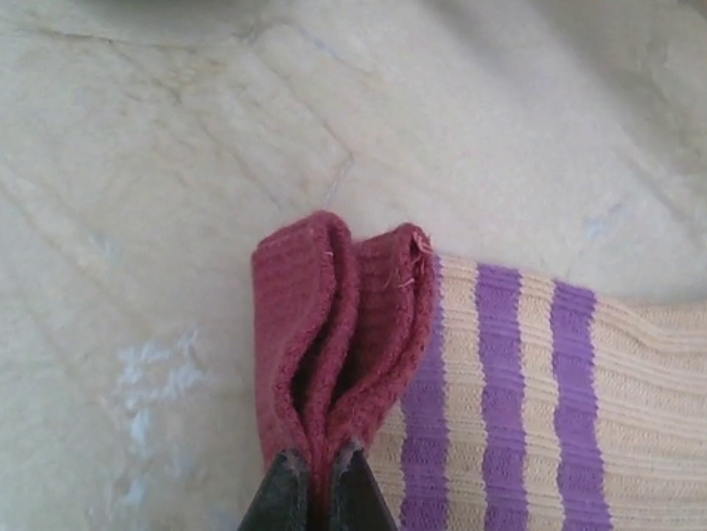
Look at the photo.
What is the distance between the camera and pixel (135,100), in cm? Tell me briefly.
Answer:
Measured from the camera, pixel (135,100) is 14.4 centimetres away.
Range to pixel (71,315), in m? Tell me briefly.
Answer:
The distance from the camera to pixel (71,315) is 0.120 metres.
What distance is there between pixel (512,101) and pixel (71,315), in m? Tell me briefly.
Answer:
Pixel (512,101) and pixel (71,315) sit about 0.142 metres from each other.
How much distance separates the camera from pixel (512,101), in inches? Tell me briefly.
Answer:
Looking through the camera, pixel (512,101) is about 7.4 inches away.
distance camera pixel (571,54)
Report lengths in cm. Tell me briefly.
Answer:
The z-distance from the camera to pixel (571,54) is 20.5 centimetres.
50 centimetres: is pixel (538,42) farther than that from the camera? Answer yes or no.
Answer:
no
